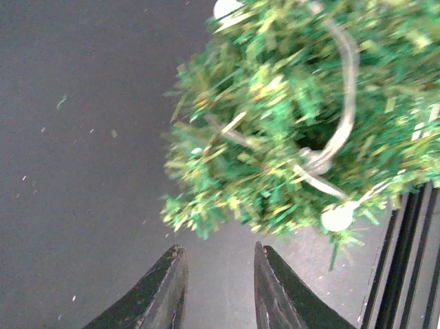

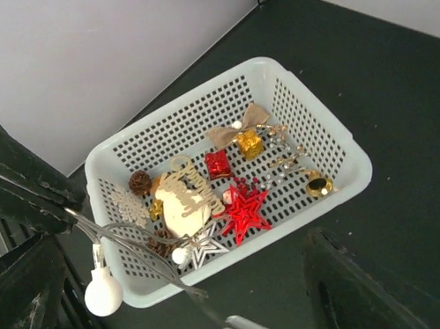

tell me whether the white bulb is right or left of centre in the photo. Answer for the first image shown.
Right
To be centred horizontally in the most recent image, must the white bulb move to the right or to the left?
Right
